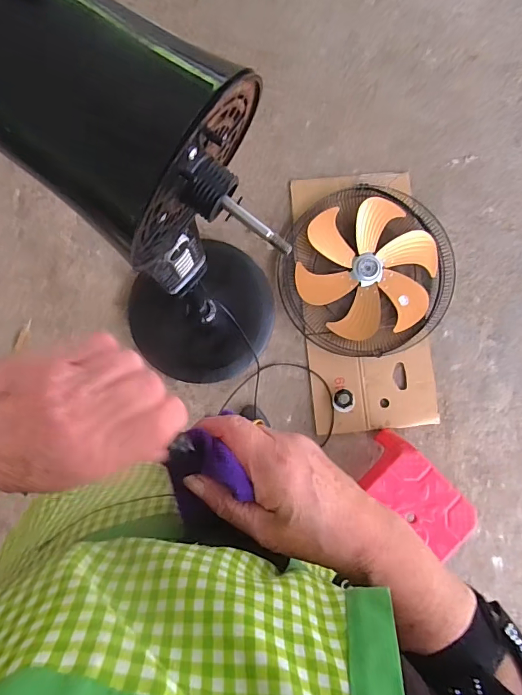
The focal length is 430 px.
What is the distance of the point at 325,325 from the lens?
1290 millimetres

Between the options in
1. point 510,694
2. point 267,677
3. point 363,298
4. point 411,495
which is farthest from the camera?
point 363,298

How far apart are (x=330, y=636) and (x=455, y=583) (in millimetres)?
111

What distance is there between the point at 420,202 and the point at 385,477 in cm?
84.9

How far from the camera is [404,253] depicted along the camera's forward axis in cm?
126.7

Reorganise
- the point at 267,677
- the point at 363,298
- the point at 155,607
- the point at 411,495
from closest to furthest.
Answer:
1. the point at 267,677
2. the point at 155,607
3. the point at 411,495
4. the point at 363,298

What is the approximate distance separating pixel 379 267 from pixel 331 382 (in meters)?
0.374

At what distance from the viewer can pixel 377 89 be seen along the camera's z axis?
4.424ft

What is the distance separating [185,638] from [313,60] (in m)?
1.569

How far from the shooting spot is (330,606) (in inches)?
8.66

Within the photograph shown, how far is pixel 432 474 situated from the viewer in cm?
109.0

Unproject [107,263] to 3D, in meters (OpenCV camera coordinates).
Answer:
(-0.468, -0.257, 1.296)

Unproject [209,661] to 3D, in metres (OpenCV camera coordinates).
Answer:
(-0.022, 0.134, 0.181)

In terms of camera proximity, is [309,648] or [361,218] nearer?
[309,648]

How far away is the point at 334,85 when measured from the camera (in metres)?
1.347

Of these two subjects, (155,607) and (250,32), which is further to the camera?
(250,32)

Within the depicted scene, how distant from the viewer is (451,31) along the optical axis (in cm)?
136.1

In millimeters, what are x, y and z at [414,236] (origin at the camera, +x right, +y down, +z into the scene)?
(453, -329, 1258)

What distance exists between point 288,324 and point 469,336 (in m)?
0.568

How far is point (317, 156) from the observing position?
133.4 cm

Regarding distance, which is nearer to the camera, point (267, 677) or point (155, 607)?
point (267, 677)

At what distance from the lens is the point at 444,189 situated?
133.8 cm

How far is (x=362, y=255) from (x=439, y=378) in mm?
446
